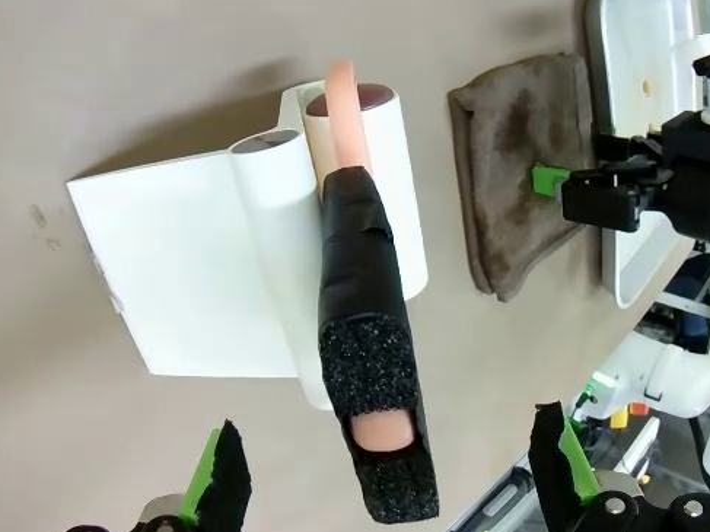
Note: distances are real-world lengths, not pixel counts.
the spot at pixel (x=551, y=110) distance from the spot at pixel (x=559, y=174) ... 0.053 m
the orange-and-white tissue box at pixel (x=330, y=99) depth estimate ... Can't see any orange-and-white tissue box
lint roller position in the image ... (x=363, y=180)
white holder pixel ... (x=188, y=267)
